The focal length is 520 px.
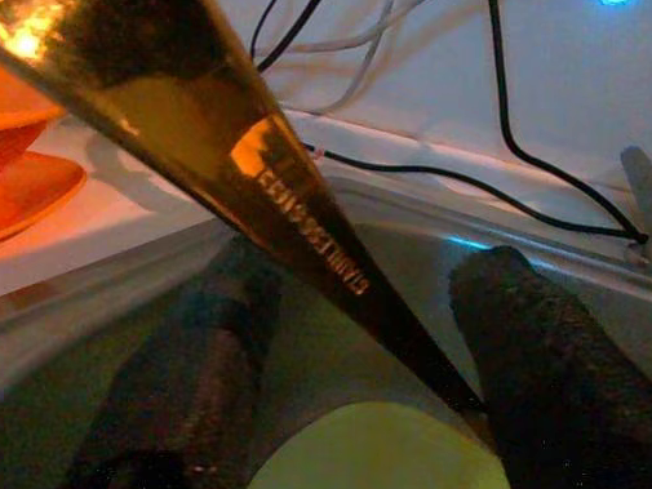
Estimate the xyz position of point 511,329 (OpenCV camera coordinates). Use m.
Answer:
(0.028, 0.013, 0.078)

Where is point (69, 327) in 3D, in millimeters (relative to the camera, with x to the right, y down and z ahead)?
(-106, 34, 214)

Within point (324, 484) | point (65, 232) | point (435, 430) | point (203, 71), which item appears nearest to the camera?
point (203, 71)

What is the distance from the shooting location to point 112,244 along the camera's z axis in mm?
279

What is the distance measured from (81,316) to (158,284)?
0.043m

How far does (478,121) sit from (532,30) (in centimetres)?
8.0

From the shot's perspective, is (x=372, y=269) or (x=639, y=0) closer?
(x=372, y=269)

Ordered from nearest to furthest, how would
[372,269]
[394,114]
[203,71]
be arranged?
[203,71], [372,269], [394,114]

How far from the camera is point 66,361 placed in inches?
8.20

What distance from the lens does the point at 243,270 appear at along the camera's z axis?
3.14 inches

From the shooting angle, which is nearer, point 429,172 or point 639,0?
point 639,0

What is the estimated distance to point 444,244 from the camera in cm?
36.8

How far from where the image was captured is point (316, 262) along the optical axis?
68 millimetres

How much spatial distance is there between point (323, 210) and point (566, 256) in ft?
1.080

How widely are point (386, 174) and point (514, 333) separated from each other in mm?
390

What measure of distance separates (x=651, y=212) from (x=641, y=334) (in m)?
0.078

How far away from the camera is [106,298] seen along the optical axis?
9.19 inches

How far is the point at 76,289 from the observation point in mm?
230

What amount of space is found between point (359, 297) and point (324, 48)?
41.5 cm

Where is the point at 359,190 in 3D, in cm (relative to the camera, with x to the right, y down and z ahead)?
(2.7, -4.3, 41.1)

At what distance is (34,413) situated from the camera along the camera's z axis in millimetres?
192

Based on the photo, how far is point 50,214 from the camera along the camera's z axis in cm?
29.9
